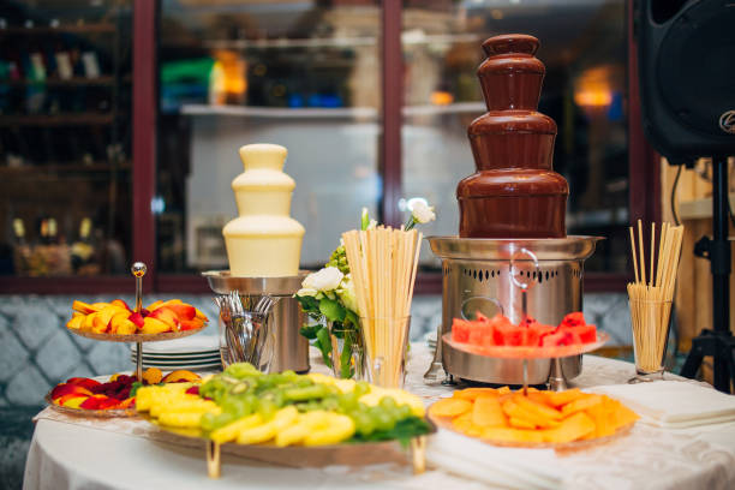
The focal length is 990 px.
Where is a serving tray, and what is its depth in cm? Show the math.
Position in the image: (310, 452)
Endpoints: (139, 416), (425, 456)
Size in pixels = √((425 − 139)² + (456 − 416)²) = 289 px
True size ≈ 47.0 cm
Depth = focal length × true size ÷ size in pixels = 990 × 47.0 ÷ 289 = 161.0 cm
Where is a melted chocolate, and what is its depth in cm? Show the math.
Position in the image: (512, 149)
Endpoints: (512, 36), (514, 235)
Size in pixels = √((514 − 512)² + (235 − 36)²) = 199 px
True size ≈ 41.5 cm
Depth = focal length × true size ÷ size in pixels = 990 × 41.5 ÷ 199 = 206.5 cm
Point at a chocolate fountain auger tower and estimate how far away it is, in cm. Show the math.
Position in the image: (511, 221)
Endpoints: (511, 382), (513, 34)
Size in pixels = √((513 − 511)² + (382 − 34)²) = 348 px
True size ≈ 71.4 cm
Depth = focal length × true size ÷ size in pixels = 990 × 71.4 ÷ 348 = 203.1 cm
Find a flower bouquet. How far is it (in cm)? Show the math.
Position in the image: (341, 304)
Endpoints: (324, 363), (417, 201)
Size in pixels = √((417 − 324)² + (363 − 201)²) = 187 px
True size ≈ 37.1 cm
Depth = focal length × true size ÷ size in pixels = 990 × 37.1 ÷ 187 = 196.4 cm
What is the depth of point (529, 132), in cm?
204.1
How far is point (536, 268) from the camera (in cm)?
193.0
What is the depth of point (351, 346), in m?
1.97
